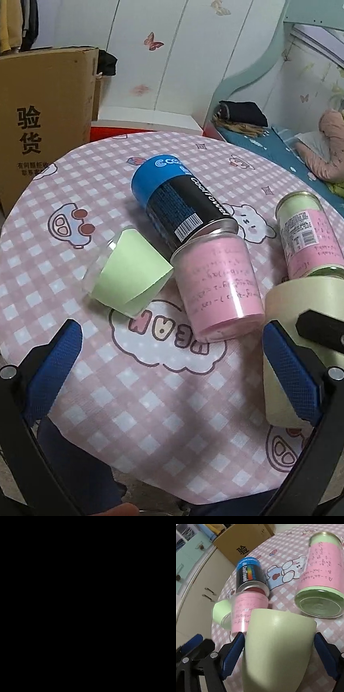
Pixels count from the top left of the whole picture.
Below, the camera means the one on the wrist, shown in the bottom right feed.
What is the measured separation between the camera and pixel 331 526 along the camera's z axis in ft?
0.705

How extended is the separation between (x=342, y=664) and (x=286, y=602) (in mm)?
147

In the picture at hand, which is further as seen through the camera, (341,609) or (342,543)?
(342,543)

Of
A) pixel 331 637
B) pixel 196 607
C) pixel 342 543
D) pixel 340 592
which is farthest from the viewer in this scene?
pixel 196 607

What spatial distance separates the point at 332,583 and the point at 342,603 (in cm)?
2.5

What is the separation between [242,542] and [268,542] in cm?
64.9

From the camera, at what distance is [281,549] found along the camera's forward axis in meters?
0.289

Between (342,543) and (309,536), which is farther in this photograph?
(309,536)

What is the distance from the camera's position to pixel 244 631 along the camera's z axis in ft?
0.488

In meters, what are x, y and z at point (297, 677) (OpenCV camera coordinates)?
(0.035, 0.072, 0.090)

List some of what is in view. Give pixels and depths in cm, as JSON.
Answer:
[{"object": "pale green cup", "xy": [277, 645], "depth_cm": 8.7}]

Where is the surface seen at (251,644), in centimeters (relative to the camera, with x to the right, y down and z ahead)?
(-0.9, 3.4, 9.9)

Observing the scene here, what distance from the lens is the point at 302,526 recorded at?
305 mm

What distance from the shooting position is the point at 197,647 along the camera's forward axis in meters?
0.112

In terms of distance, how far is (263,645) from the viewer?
9.0 centimetres

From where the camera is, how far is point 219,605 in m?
0.215

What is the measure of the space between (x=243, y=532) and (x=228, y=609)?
2.862ft

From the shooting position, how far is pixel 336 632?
0.383ft
